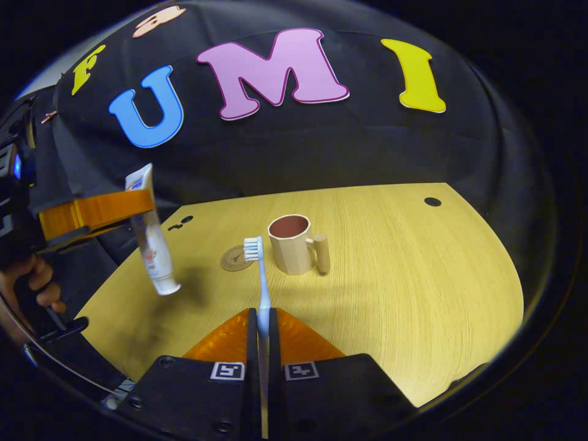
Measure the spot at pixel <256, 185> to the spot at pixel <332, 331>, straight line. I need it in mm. 566 millimeters
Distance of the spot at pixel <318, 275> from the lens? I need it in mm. 346 millimeters
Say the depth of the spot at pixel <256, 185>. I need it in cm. 67.1 centimeters
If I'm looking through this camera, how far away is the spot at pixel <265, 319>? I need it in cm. 11.8 centimeters
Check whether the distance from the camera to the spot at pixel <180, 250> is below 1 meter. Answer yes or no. yes
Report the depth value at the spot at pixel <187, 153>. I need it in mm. 565 millimeters
